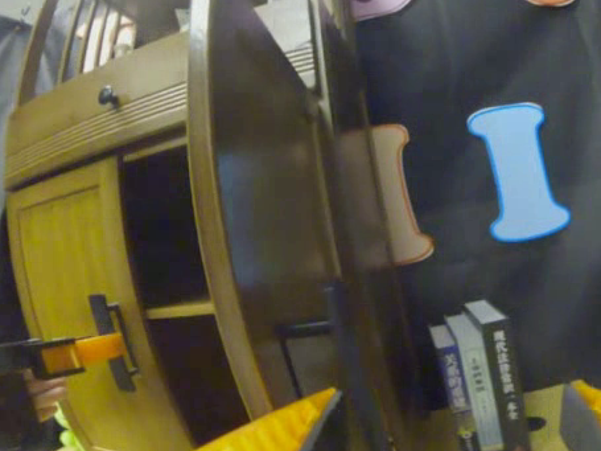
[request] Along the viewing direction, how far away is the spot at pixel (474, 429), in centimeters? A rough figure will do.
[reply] 52cm
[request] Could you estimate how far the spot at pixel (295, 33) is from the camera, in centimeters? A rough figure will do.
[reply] 47cm
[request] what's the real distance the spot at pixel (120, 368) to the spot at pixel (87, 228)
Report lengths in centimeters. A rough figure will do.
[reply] 21cm
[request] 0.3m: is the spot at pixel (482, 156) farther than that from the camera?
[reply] Yes
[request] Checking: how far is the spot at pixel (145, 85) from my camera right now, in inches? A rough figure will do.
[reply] 20in
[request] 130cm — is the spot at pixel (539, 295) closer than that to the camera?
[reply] Yes
